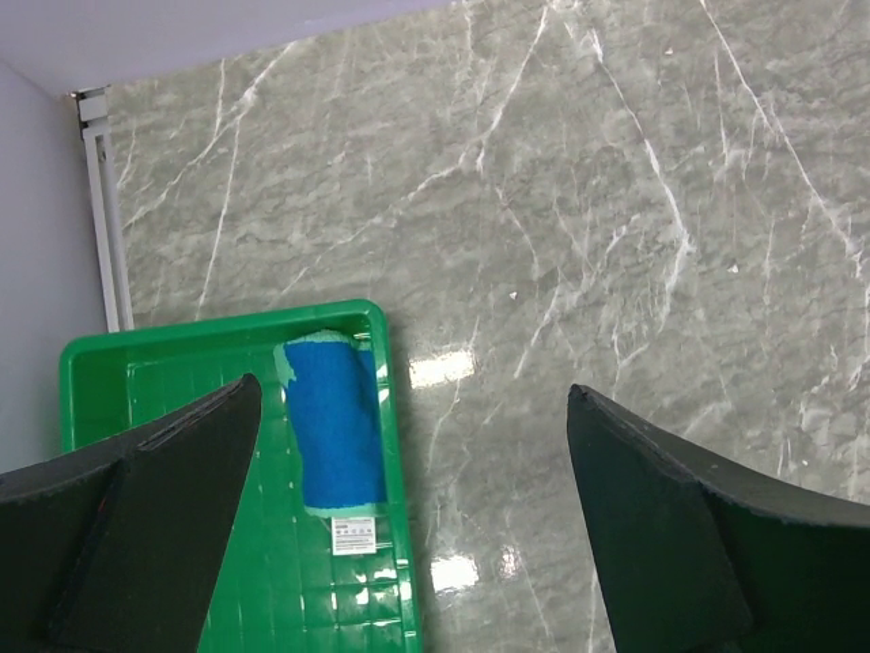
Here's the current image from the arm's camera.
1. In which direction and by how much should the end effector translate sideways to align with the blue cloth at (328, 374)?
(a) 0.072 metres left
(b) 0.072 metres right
a
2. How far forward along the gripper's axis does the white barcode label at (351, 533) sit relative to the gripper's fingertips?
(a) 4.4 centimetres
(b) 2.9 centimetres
a
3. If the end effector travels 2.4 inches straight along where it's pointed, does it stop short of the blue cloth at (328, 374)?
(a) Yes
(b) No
a
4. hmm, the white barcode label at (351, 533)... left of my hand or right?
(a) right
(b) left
b
